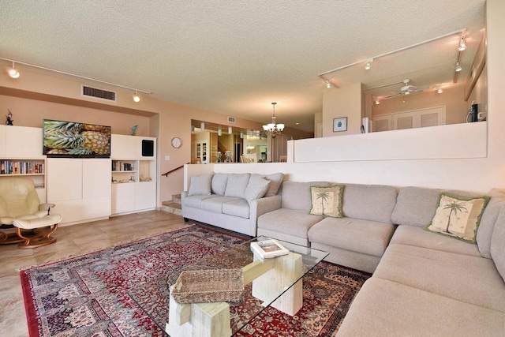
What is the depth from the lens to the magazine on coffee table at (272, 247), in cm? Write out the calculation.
Edges: (253, 253), (285, 247)
Real size across the line of sight ≈ 28.3 cm
Apparent size = √((285 − 253)² + (253 − 247)²) = 33 px
Focal length ≈ 220 px
Distance from the camera = focal length × real size / apparent size = 220 × 28.3 / 33 = 188.7 cm
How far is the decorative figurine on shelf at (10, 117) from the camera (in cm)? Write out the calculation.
Edges: (9, 109), (8, 125)
Real size across the line of sight ≈ 28.5 cm
Apparent size = √((9 − 8)² + (125 − 109)²) = 16 px
Distance from the camera = focal length × real size / apparent size = 220 × 28.5 / 16 = 391.9 cm
